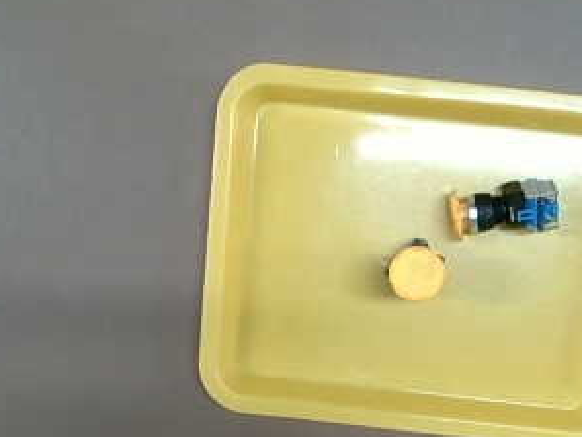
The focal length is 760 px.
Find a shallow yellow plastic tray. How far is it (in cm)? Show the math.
Pixel: (338, 164)
Edge pixels: (411, 430), (448, 83)
Apparent size = √((448 − 411)² + (430 − 83)²) = 349 px
Actual size ≈ 26.2 cm
Depth = focal length × actual size / apparent size = 760 × 26.2 / 349 = 57.1 cm
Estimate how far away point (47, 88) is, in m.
0.58
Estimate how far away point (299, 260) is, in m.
0.60
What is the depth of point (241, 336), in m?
0.61
